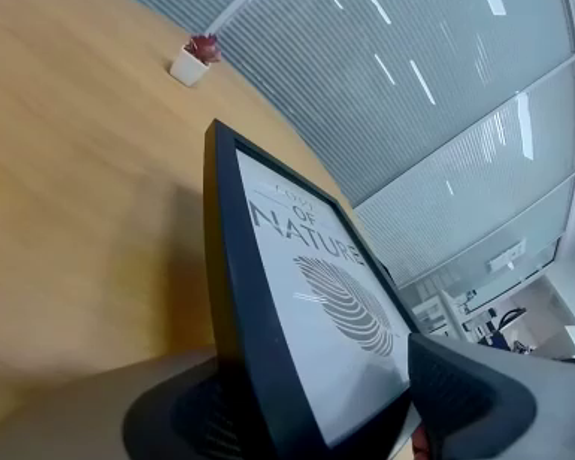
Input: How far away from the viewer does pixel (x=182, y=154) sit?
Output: That's 24.1 cm.
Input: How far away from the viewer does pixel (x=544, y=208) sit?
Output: That's 127.1 cm.
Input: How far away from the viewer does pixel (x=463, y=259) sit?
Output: That's 171.4 cm.
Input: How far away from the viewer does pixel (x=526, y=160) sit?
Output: That's 99.9 cm.
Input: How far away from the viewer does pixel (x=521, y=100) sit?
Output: That's 75.3 cm.
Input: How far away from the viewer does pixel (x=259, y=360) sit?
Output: That's 7.3 cm.
